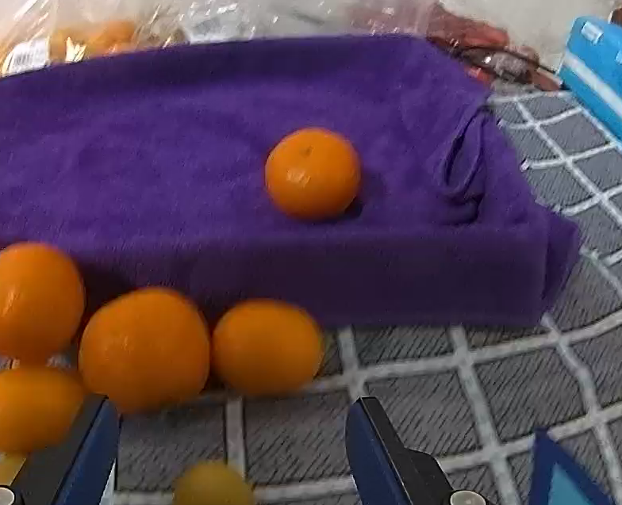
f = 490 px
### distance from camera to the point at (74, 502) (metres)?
0.071

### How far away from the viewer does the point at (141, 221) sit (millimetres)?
219

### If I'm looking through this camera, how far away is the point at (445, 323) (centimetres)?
17.8

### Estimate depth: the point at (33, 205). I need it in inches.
9.0

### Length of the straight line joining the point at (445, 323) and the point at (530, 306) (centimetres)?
3.5

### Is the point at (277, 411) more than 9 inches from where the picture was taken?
Nope.

